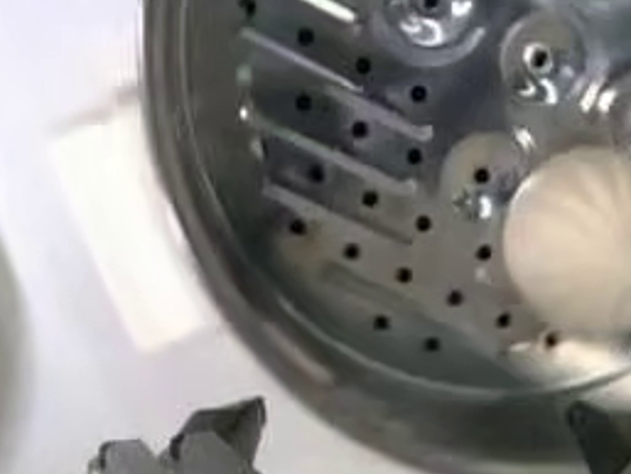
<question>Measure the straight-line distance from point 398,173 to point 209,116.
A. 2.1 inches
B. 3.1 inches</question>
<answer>B</answer>
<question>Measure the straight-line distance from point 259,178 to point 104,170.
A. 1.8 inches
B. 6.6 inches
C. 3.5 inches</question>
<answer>B</answer>
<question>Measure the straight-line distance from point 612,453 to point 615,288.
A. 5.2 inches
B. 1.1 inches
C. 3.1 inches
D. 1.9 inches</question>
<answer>A</answer>
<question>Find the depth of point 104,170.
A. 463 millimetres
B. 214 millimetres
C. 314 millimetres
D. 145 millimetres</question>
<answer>A</answer>
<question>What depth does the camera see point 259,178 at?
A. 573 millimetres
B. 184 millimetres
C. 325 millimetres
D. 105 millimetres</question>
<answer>C</answer>
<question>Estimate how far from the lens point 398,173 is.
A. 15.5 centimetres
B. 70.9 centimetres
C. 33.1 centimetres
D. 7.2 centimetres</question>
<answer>C</answer>
